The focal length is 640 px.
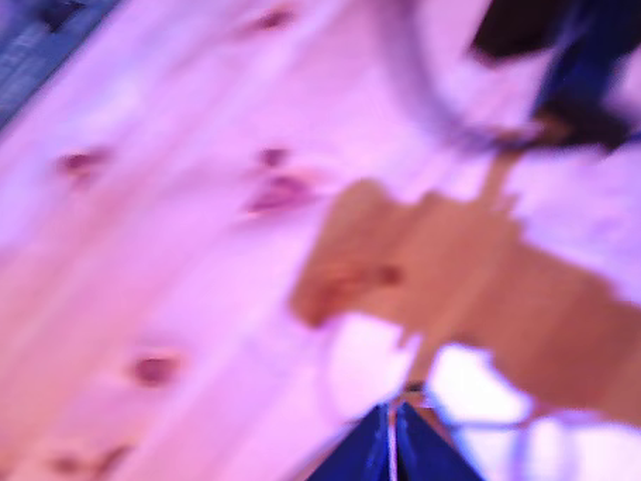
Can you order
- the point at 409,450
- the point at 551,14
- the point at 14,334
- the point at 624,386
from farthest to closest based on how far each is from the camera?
1. the point at 14,334
2. the point at 624,386
3. the point at 551,14
4. the point at 409,450

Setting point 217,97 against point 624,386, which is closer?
point 624,386

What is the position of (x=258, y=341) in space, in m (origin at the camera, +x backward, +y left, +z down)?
(-0.371, 0.036, 0.059)

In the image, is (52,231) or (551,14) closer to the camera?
(551,14)

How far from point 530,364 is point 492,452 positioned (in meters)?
0.05

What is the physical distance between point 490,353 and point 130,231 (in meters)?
0.23

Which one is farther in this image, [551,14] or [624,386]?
[624,386]

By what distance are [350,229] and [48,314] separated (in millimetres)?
188

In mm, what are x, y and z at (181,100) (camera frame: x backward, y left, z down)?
(-441, 92, -92)

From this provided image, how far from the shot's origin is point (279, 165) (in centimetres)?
41.2

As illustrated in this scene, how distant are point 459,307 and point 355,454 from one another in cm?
26.7

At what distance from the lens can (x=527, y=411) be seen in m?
0.33

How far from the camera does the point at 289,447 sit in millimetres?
345

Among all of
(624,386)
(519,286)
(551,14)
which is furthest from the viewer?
(519,286)

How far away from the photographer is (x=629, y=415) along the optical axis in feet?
1.06

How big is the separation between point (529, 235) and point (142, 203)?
24.0cm

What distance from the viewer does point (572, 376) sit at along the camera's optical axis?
336mm

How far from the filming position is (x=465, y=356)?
349 mm

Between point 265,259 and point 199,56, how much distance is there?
0.16 m

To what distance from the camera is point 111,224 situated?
0.41 m

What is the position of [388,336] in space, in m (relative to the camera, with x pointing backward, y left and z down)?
(-0.360, -0.039, 0.055)

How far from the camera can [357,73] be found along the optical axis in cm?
43.0

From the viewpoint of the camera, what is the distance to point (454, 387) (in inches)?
13.51
